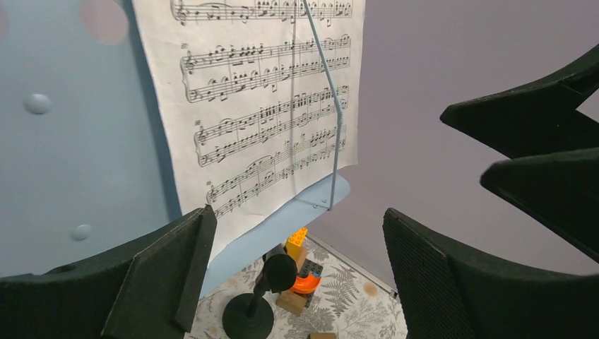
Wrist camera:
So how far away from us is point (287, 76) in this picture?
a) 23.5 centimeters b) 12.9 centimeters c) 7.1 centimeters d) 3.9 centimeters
a
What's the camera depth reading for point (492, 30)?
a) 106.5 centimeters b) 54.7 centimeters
b
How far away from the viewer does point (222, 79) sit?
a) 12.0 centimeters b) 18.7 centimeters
b
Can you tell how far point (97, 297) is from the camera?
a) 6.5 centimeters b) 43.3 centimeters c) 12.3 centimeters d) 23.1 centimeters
a
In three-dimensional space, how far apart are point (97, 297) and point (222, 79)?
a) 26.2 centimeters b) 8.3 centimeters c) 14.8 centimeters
c
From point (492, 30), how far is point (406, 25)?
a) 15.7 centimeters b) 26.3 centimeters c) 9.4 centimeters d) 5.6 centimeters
a
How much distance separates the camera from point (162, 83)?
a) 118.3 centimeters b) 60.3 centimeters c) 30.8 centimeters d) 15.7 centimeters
d
